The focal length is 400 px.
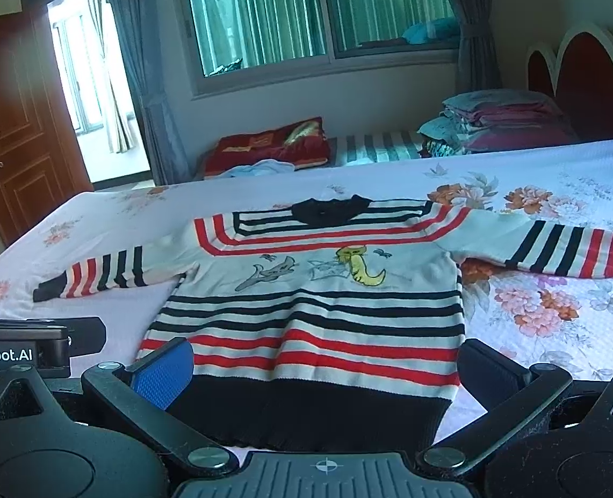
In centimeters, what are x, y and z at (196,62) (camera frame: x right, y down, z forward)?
(-68.2, -113.2, 218.7)

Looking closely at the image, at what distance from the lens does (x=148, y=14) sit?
6.231 feet

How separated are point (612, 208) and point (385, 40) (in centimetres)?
200.8

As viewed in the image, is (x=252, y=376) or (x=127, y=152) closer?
(x=252, y=376)

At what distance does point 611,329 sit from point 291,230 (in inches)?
21.96

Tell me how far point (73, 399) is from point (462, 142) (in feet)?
4.67

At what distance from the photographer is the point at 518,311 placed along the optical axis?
448mm

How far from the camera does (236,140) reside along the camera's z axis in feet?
7.23

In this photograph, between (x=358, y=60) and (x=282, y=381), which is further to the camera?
(x=358, y=60)

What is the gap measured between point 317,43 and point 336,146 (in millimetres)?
688

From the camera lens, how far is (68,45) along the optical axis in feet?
11.65

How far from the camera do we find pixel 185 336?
0.52 m

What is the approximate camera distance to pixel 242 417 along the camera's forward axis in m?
0.39

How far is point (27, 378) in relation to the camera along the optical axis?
0.236ft

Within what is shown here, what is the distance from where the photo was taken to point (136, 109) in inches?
88.96

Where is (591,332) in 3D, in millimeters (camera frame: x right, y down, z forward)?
(341, 103, 384)

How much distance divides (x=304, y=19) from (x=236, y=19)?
42.6 cm

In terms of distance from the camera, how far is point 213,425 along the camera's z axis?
1.258ft

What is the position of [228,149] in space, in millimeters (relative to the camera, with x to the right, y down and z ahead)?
(-422, -533, 2081)

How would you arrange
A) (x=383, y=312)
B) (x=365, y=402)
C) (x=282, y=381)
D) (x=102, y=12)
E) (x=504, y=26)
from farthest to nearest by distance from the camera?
1. (x=102, y=12)
2. (x=504, y=26)
3. (x=383, y=312)
4. (x=282, y=381)
5. (x=365, y=402)

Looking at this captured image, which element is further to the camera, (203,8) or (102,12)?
(102,12)

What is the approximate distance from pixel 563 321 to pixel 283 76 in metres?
2.11

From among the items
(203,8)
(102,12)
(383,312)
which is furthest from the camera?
(102,12)
